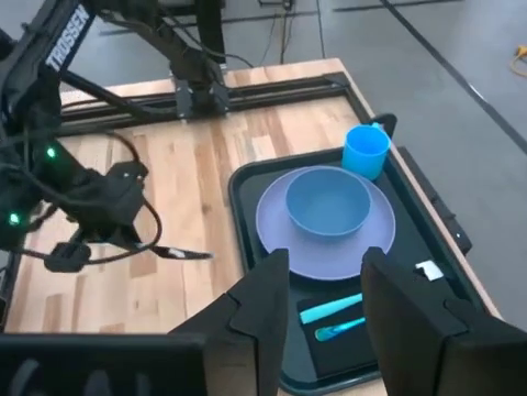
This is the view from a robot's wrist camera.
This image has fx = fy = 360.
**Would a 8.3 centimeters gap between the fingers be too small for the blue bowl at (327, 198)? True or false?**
True

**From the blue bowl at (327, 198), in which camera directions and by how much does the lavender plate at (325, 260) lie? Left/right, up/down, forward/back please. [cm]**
Left by 0.8 centimeters; down by 10.6 centimeters; back by 4.2 centimeters

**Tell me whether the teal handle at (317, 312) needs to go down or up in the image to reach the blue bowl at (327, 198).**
Up

